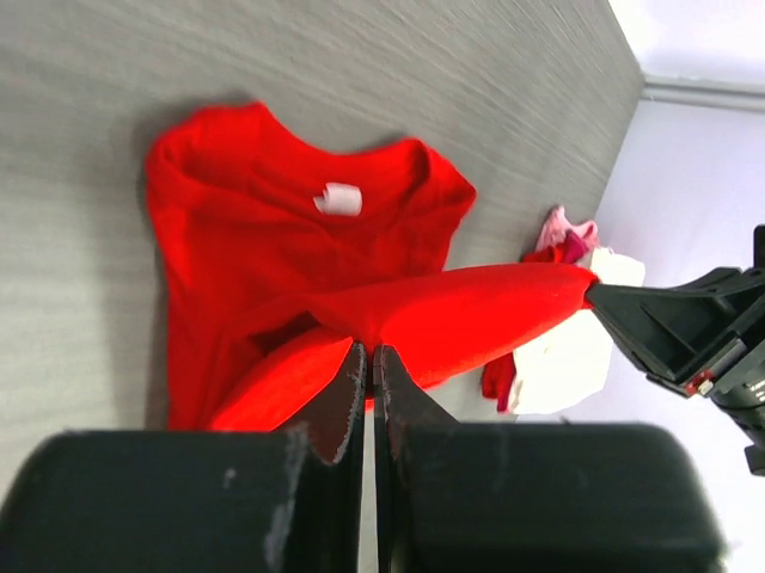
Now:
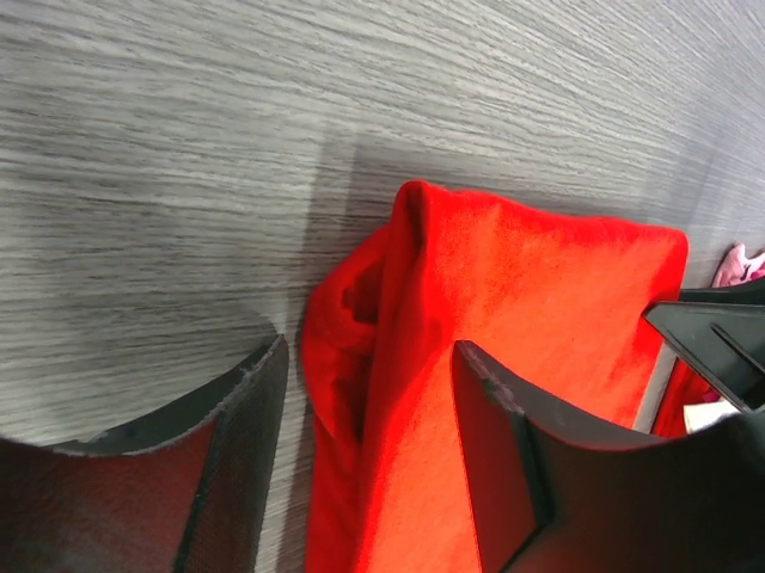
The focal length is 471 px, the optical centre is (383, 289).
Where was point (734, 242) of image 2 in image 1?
[557, 205]
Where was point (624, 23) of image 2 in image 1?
out of view
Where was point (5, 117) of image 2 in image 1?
out of view
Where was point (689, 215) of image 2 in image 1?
[512, 163]
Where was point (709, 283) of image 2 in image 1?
[535, 234]
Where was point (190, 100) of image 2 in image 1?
out of view
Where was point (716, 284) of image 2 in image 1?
[541, 235]
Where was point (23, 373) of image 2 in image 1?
out of view
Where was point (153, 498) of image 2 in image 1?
on the gripper
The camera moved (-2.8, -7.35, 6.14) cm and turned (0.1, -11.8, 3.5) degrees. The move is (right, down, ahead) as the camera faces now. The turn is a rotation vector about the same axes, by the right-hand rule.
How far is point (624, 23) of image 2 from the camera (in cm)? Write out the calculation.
In image 1: out of view, so can't triangulate
Depth ≈ 22.0 cm
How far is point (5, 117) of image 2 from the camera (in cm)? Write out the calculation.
In image 1: out of view, so can't triangulate
Depth ≈ 9.2 cm
